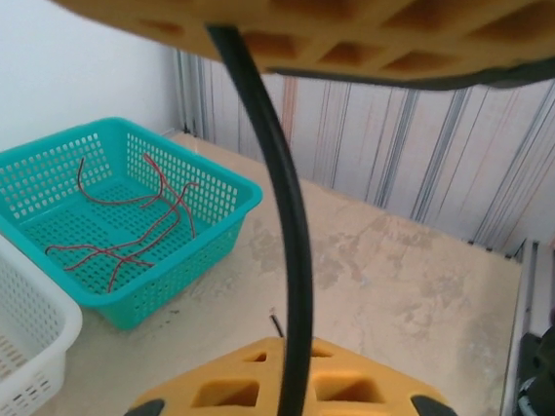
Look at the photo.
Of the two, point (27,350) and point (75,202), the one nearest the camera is point (27,350).
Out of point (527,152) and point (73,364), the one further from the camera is point (527,152).
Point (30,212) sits 59 cm from the camera.
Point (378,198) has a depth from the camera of 75 cm.
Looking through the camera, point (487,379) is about 43 cm away.
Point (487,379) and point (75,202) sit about 64 cm from each other.
